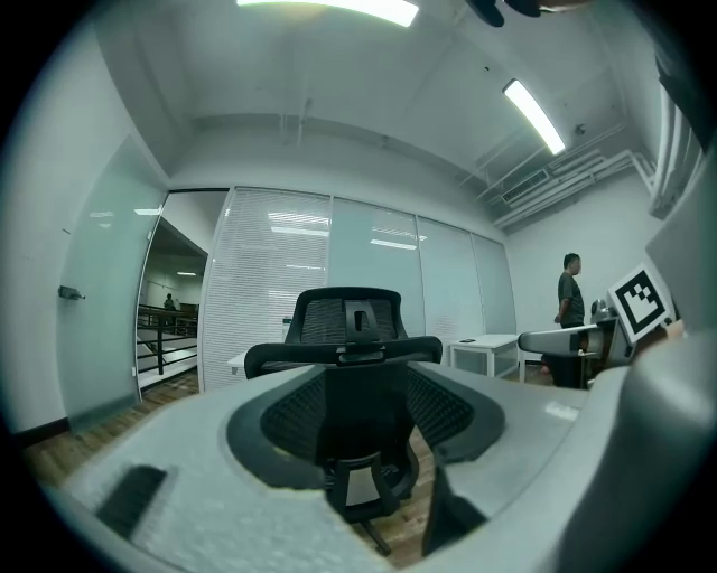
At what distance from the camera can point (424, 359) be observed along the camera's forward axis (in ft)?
1.383

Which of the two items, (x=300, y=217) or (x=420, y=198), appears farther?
(x=420, y=198)

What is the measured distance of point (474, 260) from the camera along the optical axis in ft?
7.273

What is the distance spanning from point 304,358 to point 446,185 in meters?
3.125

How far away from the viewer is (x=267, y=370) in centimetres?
31.7

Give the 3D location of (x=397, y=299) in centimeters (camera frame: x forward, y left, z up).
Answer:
(46.3, -10.1, -4.1)

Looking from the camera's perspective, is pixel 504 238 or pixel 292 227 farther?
pixel 504 238

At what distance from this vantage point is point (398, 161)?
213.4 centimetres

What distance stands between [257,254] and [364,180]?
1483 millimetres

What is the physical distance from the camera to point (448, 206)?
2266mm

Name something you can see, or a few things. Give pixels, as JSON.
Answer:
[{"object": "person", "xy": [571, 301]}]

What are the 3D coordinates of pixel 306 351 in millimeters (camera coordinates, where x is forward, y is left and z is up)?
(326, 112, -139)

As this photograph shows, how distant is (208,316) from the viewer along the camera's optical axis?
1.150m

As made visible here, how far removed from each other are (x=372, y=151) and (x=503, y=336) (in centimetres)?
299.4

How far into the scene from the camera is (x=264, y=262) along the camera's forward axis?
139.4 centimetres

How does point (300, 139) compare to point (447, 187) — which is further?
point (447, 187)

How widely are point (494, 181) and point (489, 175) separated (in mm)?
191

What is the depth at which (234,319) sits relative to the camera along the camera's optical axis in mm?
1223
